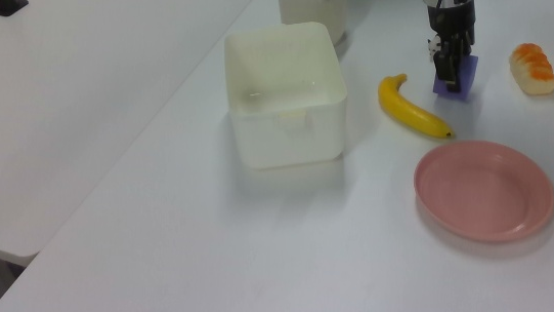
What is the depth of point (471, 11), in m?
1.01
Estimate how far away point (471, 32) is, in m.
1.10
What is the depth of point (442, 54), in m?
1.02
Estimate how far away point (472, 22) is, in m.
1.02
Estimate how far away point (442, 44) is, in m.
1.03
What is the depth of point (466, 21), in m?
1.00
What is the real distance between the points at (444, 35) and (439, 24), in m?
0.02
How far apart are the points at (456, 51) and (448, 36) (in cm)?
3.8
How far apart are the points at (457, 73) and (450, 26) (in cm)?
9.3
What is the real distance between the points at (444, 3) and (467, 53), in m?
0.16
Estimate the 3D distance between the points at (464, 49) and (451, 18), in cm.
12.8
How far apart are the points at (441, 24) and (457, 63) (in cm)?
8.1
